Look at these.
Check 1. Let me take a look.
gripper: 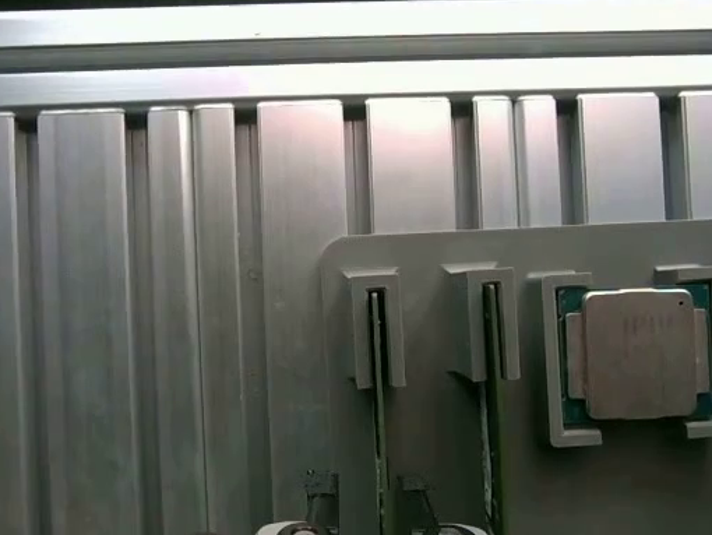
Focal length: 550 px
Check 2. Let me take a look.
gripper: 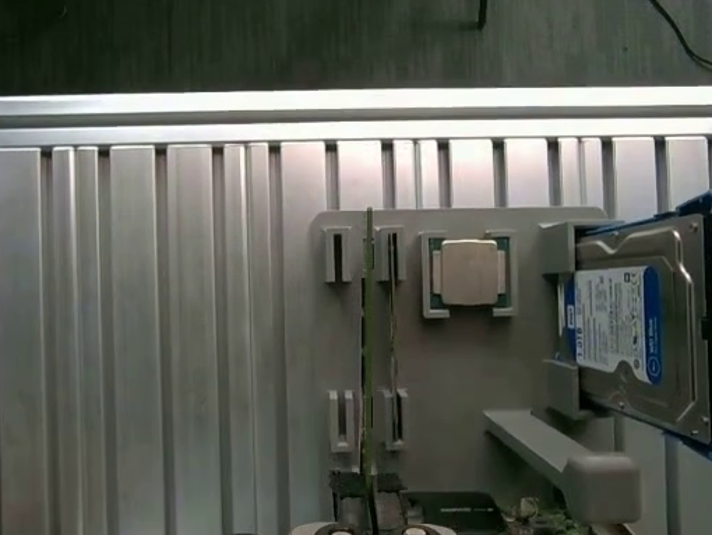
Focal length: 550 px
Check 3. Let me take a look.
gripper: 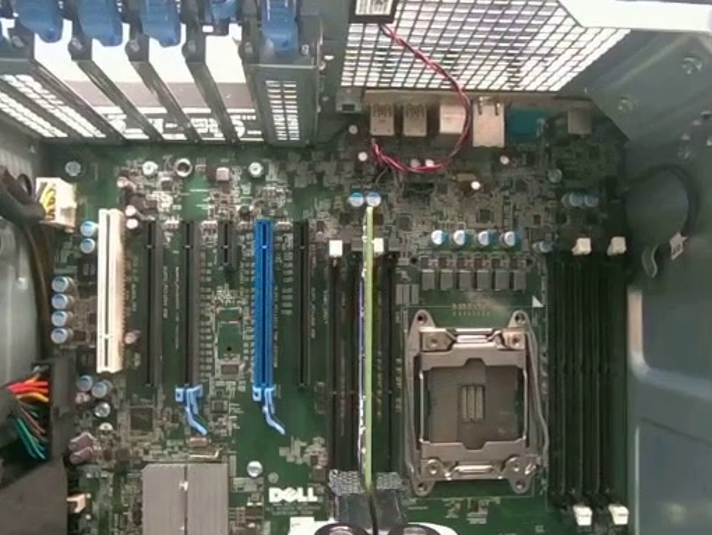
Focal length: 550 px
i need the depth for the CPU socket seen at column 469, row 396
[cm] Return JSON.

{"estimate_cm": 30.8}

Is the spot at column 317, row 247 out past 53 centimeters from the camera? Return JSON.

{"estimate": false}

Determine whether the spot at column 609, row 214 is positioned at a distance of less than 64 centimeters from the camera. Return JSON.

{"estimate": true}

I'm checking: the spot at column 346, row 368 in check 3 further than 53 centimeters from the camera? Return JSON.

{"estimate": false}

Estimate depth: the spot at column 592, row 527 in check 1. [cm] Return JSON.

{"estimate_cm": 19.4}

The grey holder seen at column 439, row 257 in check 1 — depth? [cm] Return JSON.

{"estimate_cm": 19.6}

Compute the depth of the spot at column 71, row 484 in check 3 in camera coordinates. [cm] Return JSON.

{"estimate_cm": 28.2}

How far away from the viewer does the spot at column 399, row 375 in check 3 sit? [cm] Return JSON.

{"estimate_cm": 30.6}

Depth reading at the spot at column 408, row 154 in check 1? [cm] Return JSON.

{"estimate_cm": 20.3}

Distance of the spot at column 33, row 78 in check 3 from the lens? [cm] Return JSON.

{"estimate_cm": 21.0}

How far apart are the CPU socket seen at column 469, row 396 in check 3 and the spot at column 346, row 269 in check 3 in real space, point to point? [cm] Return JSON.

{"estimate_cm": 9.8}

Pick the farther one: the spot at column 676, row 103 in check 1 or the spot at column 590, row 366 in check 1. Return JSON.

{"estimate": "spot at column 676, row 103 in check 1"}

